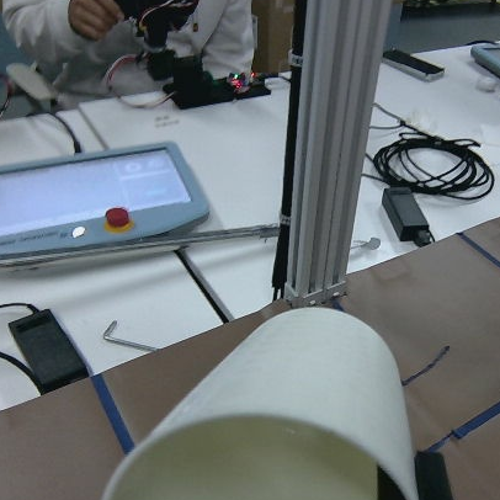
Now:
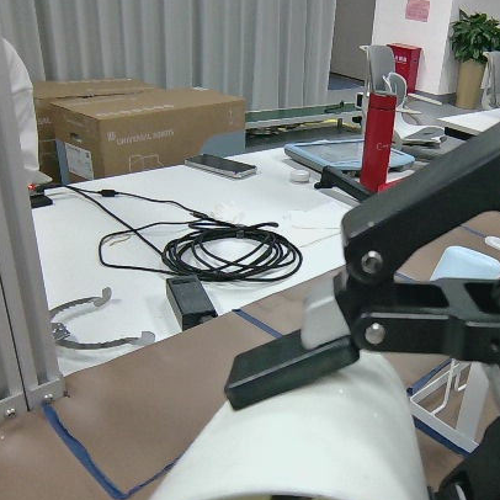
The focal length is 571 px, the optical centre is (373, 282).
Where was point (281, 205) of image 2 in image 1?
[470, 116]
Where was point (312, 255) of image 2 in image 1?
out of view
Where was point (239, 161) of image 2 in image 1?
[428, 62]
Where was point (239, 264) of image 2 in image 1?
[441, 179]
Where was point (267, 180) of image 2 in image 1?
[455, 85]
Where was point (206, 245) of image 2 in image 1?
[410, 155]
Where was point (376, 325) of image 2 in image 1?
moved
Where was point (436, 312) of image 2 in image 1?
moved
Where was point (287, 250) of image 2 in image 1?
[482, 170]
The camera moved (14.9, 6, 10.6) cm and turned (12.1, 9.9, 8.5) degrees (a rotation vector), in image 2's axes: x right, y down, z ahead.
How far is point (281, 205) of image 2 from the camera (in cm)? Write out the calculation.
In image 1: (470, 116)
Lens distortion: small
With the camera's turn undone = (470, 116) rotated by (-12.1, -9.9, -8.5) degrees = (353, 237)
Parallax in x = 353 - 281 = 72 px
Pixels from centre = 353 - 373 = -20 px
Depth = (focal length * move right - pixels from centre * move ahead) / parallax = (571 * 14.9 - (-20) * 10.6) / 72 = (8507.9 - (-212)) / 72 = 8719.9 / 72 = 121.1 cm
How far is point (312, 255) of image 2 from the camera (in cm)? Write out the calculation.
In image 1: out of view, so can't triangulate
Depth ~ 101.4 cm
